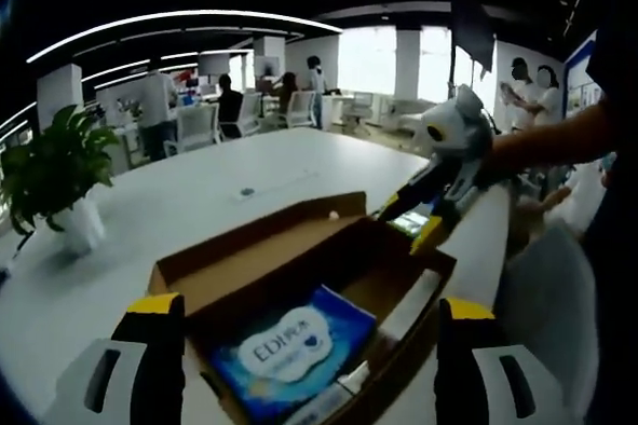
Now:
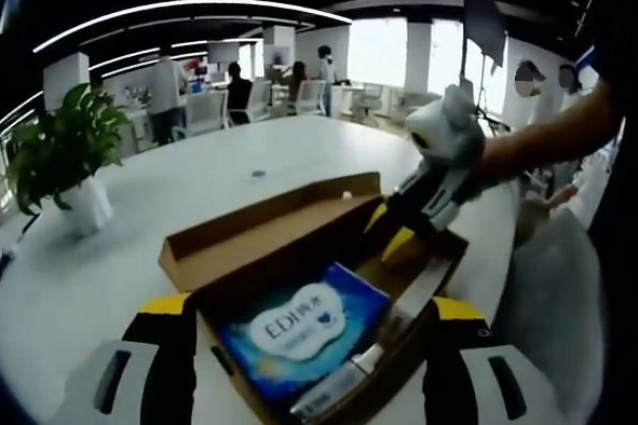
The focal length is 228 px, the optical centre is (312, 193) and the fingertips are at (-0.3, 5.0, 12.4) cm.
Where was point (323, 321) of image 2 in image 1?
[310, 345]
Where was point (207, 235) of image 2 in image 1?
[197, 259]
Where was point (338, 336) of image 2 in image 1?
[324, 358]
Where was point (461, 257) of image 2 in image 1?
[450, 274]
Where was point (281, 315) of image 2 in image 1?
[268, 339]
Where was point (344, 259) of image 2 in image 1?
[331, 282]
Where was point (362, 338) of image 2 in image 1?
[348, 359]
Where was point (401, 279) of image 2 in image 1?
[387, 300]
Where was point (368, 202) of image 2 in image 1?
[355, 223]
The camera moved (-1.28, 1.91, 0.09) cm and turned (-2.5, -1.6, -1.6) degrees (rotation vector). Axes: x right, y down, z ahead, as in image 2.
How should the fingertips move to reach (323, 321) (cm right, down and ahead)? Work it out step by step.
Same point in image 1: (310, 345)
Lens distortion: too large to triangulate
Estimated depth ≈ 21.7 cm
Right of the camera ≈ 1.3 cm
Down from the camera ≈ 13.8 cm
Offset = (right, down, depth) − fingertips = (1.3, 13.8, 21.7) − (-0.3, 5.0, 12.4) = (1.6, 8.8, 9.3) cm
Would closing now pinch that exact spot? no
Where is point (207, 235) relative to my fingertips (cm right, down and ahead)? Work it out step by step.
Same point in image 1: (197, 259)
Lens distortion: too large to triangulate
Estimated depth ≈ 32.7 cm
Right of the camera ≈ -16.3 cm
Down from the camera ≈ 6.6 cm
Offset = (right, down, depth) − fingertips = (-16.3, 6.6, 32.7) − (-0.3, 5.0, 12.4) = (-16.0, 1.6, 20.3) cm
Would closing now pinch that exact spot? no
